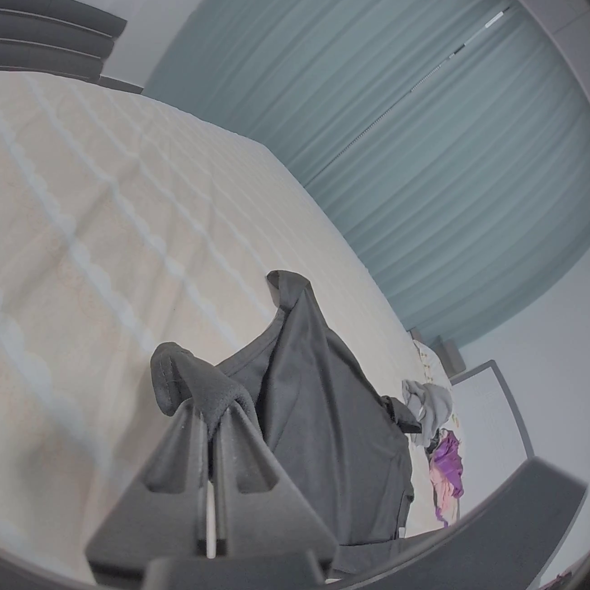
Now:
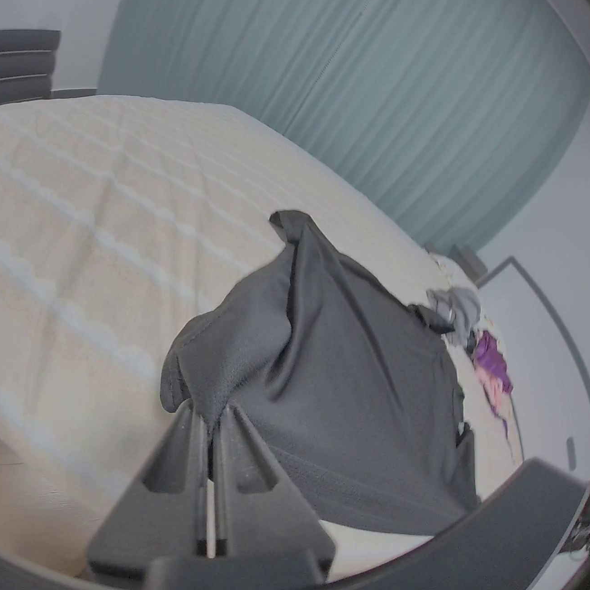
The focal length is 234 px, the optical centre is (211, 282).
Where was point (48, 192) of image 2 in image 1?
[38, 181]
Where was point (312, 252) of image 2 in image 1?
[302, 323]
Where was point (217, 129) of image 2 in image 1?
[243, 165]
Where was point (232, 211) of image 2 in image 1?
[230, 259]
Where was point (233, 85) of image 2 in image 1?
[272, 127]
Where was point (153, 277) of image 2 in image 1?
[117, 317]
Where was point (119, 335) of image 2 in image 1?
[55, 378]
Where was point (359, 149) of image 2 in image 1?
[373, 222]
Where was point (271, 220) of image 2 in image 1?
[268, 278]
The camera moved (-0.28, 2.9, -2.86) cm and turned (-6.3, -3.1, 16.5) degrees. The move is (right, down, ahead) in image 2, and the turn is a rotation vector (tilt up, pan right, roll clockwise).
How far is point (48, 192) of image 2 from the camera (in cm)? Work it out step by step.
In image 1: (38, 181)
Lens distortion: too large to triangulate
Estimated depth ~ 20.3 cm
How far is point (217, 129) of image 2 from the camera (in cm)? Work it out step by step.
In image 1: (243, 165)
Lens distortion: too large to triangulate
Estimated depth ~ 60.4 cm
